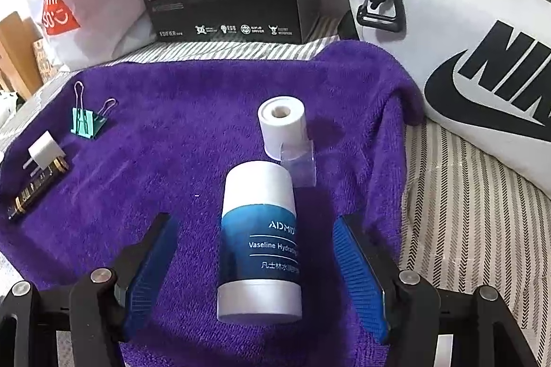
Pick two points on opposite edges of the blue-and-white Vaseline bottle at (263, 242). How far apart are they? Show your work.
True span ≈ 3.3 cm
Edge pixels: (220, 242), (296, 242)
Span in pixels = 296 − 220 = 76 px
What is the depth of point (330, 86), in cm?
19.8
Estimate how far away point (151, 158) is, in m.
0.213
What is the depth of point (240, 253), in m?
0.113
